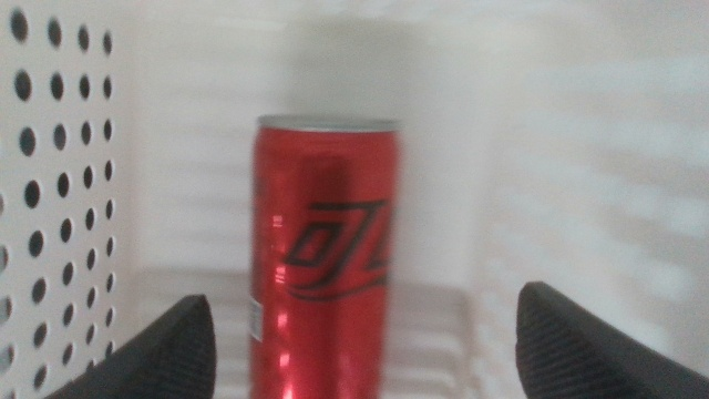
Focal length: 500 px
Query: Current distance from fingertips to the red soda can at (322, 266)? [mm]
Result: 61 mm
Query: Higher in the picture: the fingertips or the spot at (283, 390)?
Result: the fingertips
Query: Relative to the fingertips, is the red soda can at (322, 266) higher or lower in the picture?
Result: higher
